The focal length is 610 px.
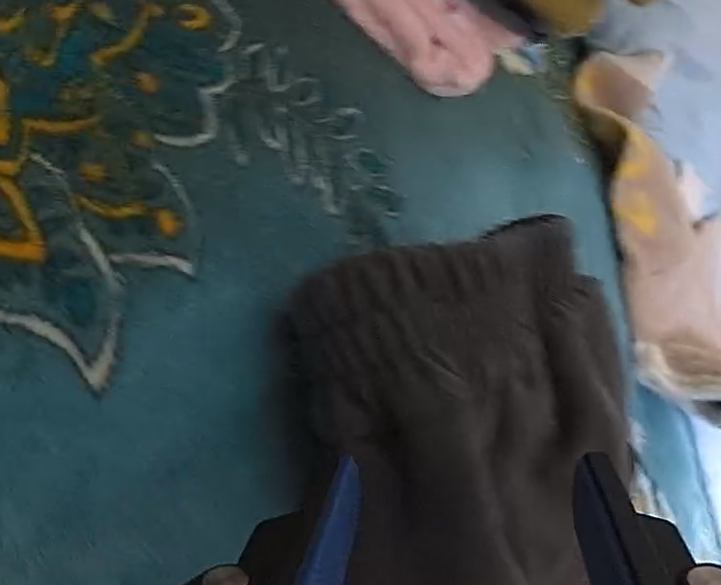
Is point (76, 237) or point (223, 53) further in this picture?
point (223, 53)

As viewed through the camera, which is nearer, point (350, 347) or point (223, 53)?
point (350, 347)

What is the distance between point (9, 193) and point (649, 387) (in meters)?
0.565

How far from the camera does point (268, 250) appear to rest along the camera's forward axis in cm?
18.5

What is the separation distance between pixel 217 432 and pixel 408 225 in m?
0.140

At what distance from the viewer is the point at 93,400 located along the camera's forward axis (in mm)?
125

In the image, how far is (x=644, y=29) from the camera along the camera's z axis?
631 mm

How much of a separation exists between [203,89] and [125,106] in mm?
33

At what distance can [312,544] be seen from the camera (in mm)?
88

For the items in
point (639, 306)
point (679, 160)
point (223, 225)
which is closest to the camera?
point (223, 225)

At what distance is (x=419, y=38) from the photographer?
286mm

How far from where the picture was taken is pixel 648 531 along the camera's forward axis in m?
0.081

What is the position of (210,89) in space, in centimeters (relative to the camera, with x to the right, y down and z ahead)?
(-4.9, -6.3, 18.0)

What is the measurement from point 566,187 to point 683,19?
0.370 m

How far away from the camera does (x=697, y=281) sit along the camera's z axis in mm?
631

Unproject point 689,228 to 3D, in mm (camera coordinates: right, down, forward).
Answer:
(368, -76, 612)

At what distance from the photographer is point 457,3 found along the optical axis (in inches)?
10.83
